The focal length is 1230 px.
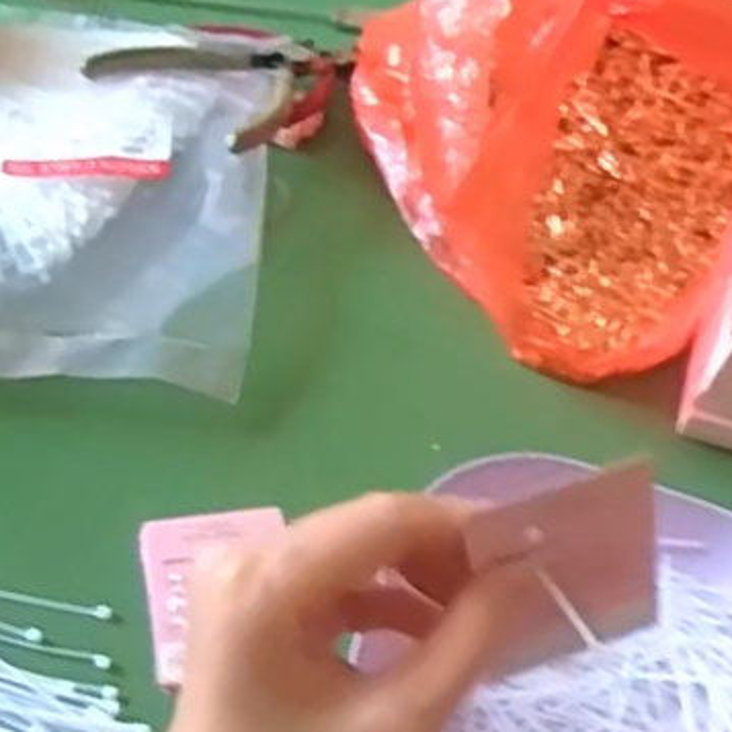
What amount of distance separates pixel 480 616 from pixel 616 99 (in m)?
0.36

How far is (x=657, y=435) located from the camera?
0.48 meters

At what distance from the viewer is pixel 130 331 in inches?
18.39

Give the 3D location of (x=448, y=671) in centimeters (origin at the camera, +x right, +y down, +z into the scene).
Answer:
(1.9, 7.1, 28.2)

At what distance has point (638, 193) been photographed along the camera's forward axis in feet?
1.83

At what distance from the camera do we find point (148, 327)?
46.8cm

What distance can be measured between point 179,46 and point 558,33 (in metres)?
0.24

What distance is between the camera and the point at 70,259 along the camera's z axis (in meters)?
0.50

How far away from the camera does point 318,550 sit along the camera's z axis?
0.28 meters

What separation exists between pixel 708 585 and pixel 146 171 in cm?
28.1

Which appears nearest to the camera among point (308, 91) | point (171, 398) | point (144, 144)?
point (171, 398)

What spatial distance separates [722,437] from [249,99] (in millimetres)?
258

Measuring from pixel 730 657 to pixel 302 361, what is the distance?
191 millimetres

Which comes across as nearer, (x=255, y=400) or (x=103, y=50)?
(x=255, y=400)

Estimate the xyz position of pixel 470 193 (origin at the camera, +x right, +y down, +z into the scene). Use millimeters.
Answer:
(38, -63, 456)

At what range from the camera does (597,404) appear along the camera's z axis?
0.49 meters

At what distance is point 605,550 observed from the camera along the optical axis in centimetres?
30.3

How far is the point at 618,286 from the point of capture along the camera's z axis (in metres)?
0.52

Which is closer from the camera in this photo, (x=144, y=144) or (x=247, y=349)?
(x=247, y=349)

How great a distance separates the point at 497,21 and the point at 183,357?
0.18m

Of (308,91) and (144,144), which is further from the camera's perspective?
(308,91)

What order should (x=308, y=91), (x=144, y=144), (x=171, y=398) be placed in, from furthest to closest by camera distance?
(x=308, y=91), (x=144, y=144), (x=171, y=398)

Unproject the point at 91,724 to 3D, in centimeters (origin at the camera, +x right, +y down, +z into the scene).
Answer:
(-8.6, 11.2, 37.5)
